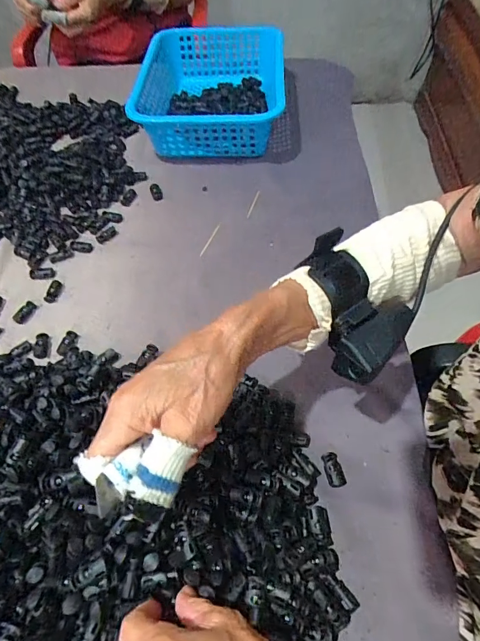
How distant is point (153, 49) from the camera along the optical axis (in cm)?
69.9

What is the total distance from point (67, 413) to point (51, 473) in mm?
55

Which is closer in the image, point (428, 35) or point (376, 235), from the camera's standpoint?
point (376, 235)

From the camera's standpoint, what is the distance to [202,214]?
1.812ft

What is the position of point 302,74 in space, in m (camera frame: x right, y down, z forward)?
(0.127, -0.501, 0.821)

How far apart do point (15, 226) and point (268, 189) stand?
0.343m

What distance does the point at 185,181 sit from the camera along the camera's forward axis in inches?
23.02

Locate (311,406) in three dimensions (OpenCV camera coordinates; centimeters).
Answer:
(6.9, 8.2, 38.6)

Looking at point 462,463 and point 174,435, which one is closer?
point 174,435

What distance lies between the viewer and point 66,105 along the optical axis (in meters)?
0.676

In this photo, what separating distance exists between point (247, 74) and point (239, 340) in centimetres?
66.5

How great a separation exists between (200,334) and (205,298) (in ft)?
0.771

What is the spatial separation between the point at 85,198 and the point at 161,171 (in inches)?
4.65

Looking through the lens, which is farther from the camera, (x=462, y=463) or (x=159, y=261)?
(x=159, y=261)

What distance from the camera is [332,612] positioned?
28.1 cm

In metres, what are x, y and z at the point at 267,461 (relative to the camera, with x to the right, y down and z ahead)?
(0.023, 0.117, 0.333)

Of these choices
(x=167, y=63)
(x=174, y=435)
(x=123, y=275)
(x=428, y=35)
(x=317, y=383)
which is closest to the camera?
(x=174, y=435)

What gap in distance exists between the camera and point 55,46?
905 millimetres

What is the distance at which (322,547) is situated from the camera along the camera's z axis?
30.1 centimetres

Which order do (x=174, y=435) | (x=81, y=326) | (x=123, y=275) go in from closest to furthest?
(x=174, y=435)
(x=81, y=326)
(x=123, y=275)

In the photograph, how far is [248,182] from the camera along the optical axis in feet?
1.912

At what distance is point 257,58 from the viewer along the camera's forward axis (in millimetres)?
703

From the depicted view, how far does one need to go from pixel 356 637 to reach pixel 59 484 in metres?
0.242
